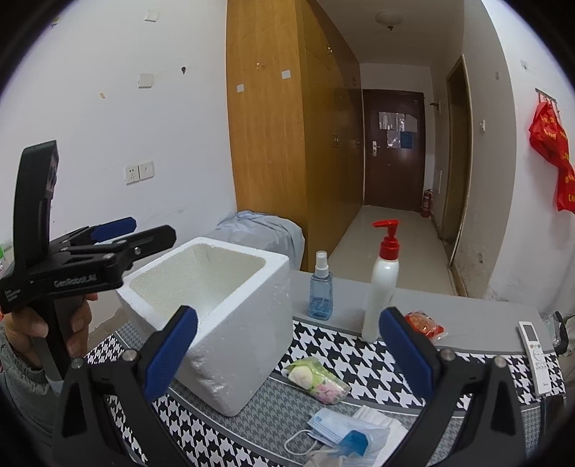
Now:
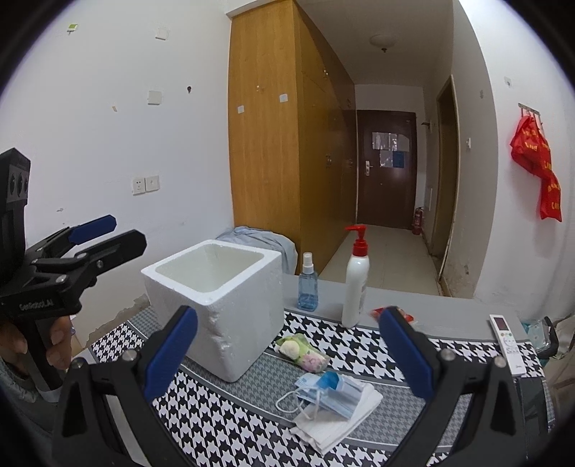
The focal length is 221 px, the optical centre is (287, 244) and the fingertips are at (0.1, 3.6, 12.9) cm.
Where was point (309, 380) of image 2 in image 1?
[324, 419]
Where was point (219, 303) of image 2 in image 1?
[202, 345]
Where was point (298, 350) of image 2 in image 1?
[311, 378]
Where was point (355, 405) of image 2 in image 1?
[379, 449]
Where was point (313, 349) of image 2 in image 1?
[329, 376]
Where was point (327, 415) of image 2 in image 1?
[345, 459]
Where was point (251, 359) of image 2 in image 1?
[253, 389]
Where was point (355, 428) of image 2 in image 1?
out of view
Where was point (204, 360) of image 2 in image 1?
[197, 390]
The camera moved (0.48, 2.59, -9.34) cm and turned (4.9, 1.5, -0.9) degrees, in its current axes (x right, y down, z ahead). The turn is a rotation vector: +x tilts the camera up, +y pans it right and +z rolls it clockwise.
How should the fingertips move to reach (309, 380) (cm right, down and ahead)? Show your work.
Match in image 1: (324, 419)
Lens distortion: too large to triangulate
Depth ≈ 27.0 cm
Right of the camera ≈ 3.0 cm
Down from the camera ≈ 19.3 cm
Offset = (right, down, depth) − fingertips = (3.0, 19.3, 27.0) − (0.1, 3.6, 12.9) = (2.9, 15.7, 14.1) cm
Between the fingers? no
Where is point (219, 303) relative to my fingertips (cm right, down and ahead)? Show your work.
Match in image 1: (202, 345)
Lens distortion: too large to triangulate
Depth ≈ 24.2 cm
Right of the camera ≈ -8.0 cm
Down from the camera ≈ 6.9 cm
Offset = (right, down, depth) − fingertips = (-8.0, 6.9, 24.2) − (0.1, 3.6, 12.9) = (-8.1, 3.3, 11.3) cm
Between the fingers? no
